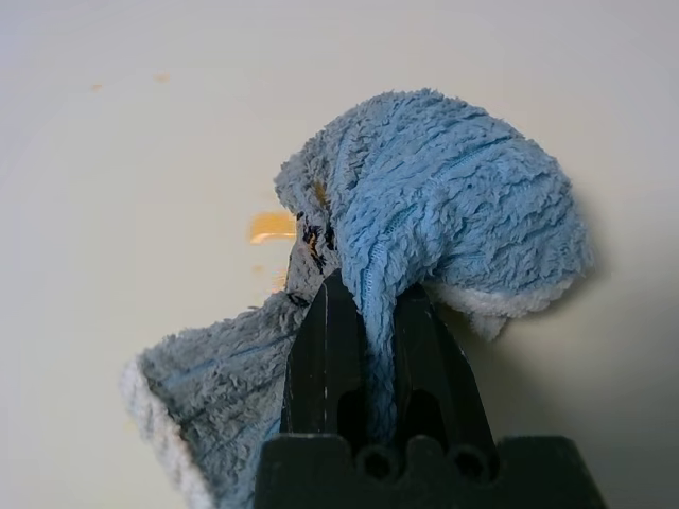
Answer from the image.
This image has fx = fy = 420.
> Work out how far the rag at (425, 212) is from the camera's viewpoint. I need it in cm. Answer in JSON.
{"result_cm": 10.5}
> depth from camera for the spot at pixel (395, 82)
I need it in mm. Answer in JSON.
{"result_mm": 181}
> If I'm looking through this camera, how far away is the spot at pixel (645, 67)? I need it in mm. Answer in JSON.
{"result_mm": 140}
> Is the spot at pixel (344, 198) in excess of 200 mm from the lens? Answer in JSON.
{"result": false}
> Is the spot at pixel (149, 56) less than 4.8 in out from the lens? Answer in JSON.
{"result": false}
